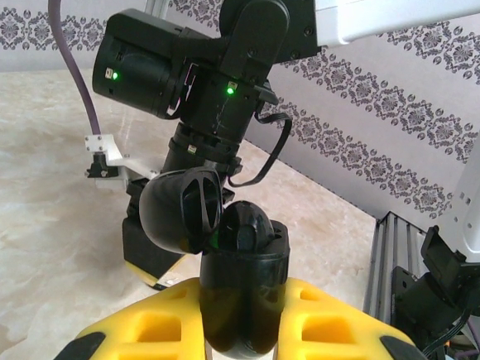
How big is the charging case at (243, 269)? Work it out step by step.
Physical size ≈ 3.6 cm
Endpoints: (233, 356), (252, 204)
Size in pixels = √((252 − 233)² + (356 − 204)²) = 153 px
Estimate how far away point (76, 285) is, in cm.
30.7
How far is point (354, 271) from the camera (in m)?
0.499
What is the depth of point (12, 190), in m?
0.366
